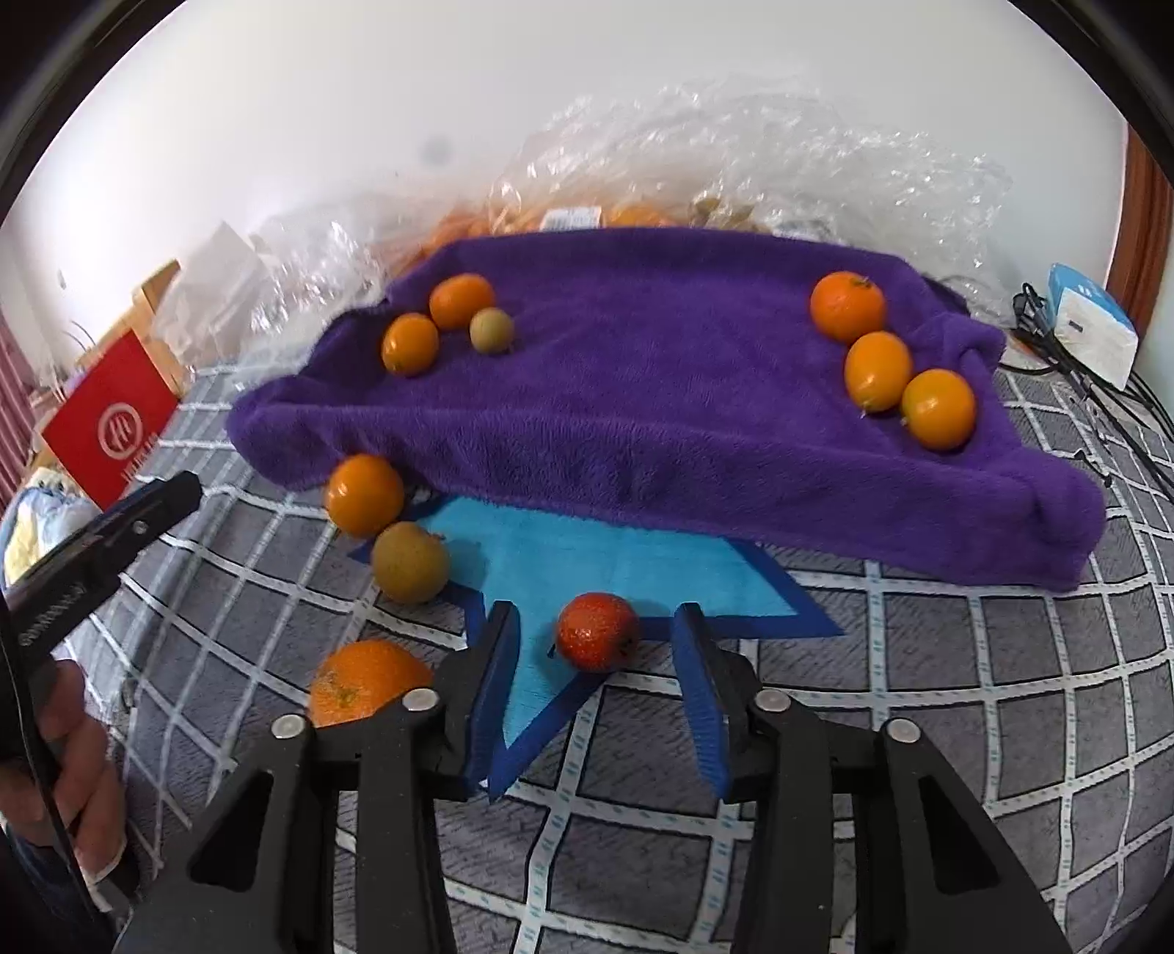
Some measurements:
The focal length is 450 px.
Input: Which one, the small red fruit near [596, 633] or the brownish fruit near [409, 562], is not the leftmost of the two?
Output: The small red fruit.
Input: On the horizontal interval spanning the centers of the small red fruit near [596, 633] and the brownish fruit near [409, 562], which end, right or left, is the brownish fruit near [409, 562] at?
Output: Left.
